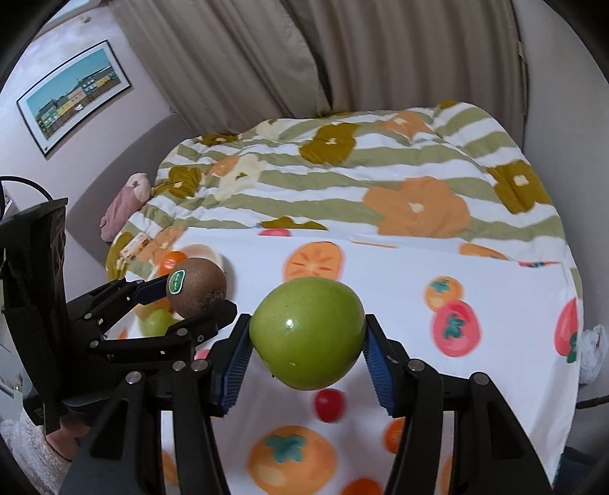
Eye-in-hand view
If a laser pointer's dot moved from the green apple at (307, 329) to the pink soft toy at (134, 195) on a screen displaying this picture, would it travel right or left?
Answer: Left
Would the horizontal pixel coordinate of the centre be larger than that of the fruit-print cloth at (495, 315)?
Answer: No
Compared with the spot now at the image centre, does the fruit-print cloth at (495, 315) slip out of the picture earlier or later when the camera turns right?
Answer: Later
From the camera's view, which way should the pink soft toy at (134, 195) be slid if it is meant to get closer to the green apple at (307, 329) sideways: right or left?
Answer: Right
